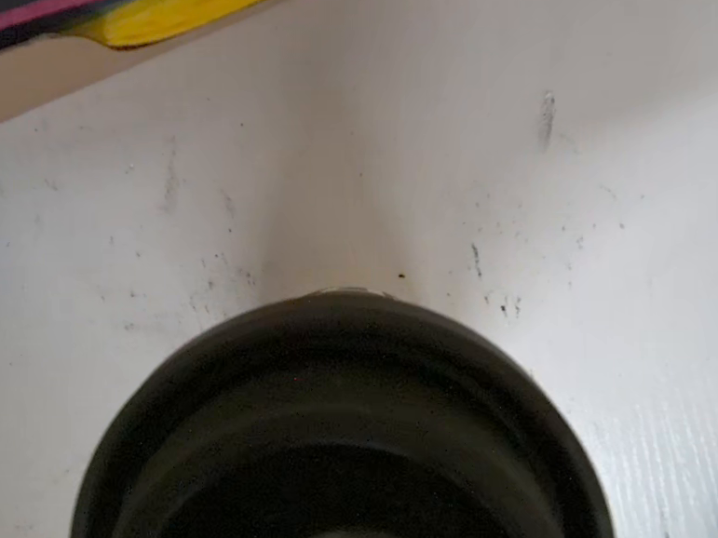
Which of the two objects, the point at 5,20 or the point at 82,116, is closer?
the point at 5,20

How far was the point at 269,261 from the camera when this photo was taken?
20.0 centimetres

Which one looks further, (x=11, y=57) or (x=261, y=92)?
(x=261, y=92)

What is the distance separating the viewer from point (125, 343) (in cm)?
20.2

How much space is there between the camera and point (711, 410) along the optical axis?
20.6 centimetres

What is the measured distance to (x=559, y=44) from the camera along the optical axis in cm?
19.4

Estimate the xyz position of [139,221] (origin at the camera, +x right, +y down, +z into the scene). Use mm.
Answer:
(-70, -14, 198)

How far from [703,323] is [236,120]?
0.158 m

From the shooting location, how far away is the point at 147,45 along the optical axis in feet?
0.540

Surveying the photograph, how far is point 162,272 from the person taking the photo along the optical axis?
0.656ft

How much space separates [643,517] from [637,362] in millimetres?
51

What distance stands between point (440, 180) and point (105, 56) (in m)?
0.100

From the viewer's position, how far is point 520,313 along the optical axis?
202 mm

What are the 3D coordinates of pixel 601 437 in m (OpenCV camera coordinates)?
(0.080, 0.053, 0.207)

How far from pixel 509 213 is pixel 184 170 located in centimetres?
10.1

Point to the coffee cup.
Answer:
(341, 528)

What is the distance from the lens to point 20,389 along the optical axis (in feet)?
0.669
